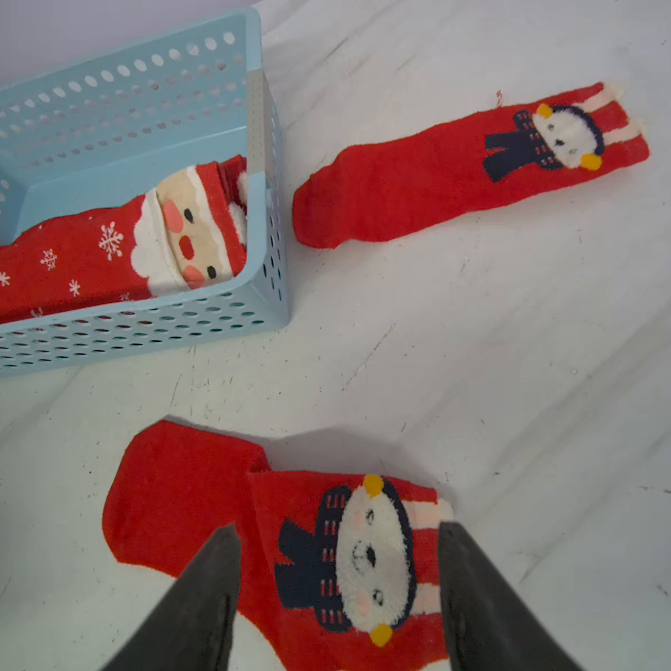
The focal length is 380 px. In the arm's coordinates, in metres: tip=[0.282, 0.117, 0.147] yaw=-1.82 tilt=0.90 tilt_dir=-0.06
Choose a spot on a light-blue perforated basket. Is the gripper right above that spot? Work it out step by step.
Light-blue perforated basket: at (65, 345)
Going straight down, the gripper lands at: (385, 527)
Error right in the image ~ -0.209 m
Error up in the image ~ 0.100 m
Image right, in the arm's axes = (cos(yaw), sin(yaw)) = (cos(-1.82), sin(-1.82)) = (-0.247, -0.969)
Image up, in the arm's axes = (-sin(yaw), cos(yaw)) = (0.969, -0.247)
Move = error right * image right + error up * image up = -0.209 * (-0.247, -0.969) + 0.100 * (0.969, -0.247) = (0.149, 0.178) m
Target = tip + move = (0.282, 0.117) + (0.149, 0.178) = (0.431, 0.295) m
Length of the move = sqrt(0.149**2 + 0.178**2) = 0.232 m
Lined up (within 0.02 m)? 0.232 >= 0.02, so no
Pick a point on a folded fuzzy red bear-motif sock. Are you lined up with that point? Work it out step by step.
Folded fuzzy red bear-motif sock: at (286, 554)
Going straight down, the gripper lands at: (385, 527)
Error right in the image ~ -0.052 m
Error up in the image ~ -0.013 m
Image right, in the arm's axes = (cos(yaw), sin(yaw)) = (cos(-1.82), sin(-1.82)) = (-0.247, -0.969)
Image up, in the arm's axes = (-sin(yaw), cos(yaw)) = (0.969, -0.247)
Move = error right * image right + error up * image up = -0.052 * (-0.247, -0.969) + (-0.013) * (0.969, -0.247) = (0.000, 0.054) m
Target = tip + move = (0.282, 0.117) + (0.000, 0.054) = (0.282, 0.171) m
Length of the move = sqrt(0.000**2 + 0.054**2) = 0.054 m
Lined up (within 0.02 m)? 0.054 >= 0.02, so no
